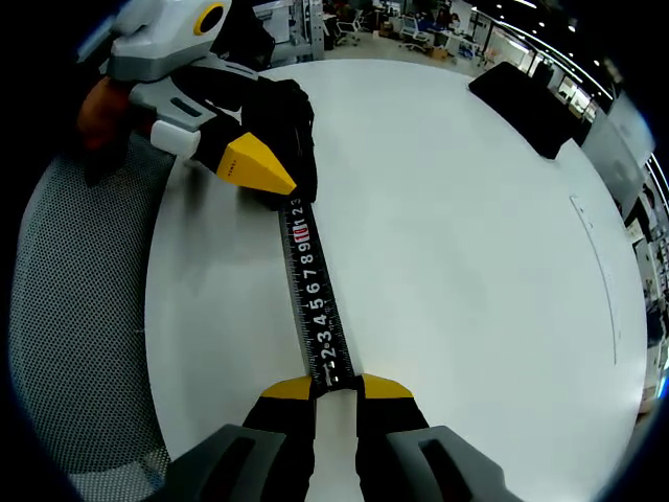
### What's the distance from my viewpoint to point (397, 122)? Use cm. Round it. Reply in plain English.
From where the picture was taken, point (397, 122) is about 21 cm away.

### How far does point (442, 140) lie from the point of view of this shot? Use cm. Round it. Reply in plain English.
The distance between the lens and point (442, 140) is 20 cm.

### What's the camera's distance to point (350, 386)? Use cm. Round it. Reply in plain English.
Along the camera's viewing axis, point (350, 386) is 11 cm out.

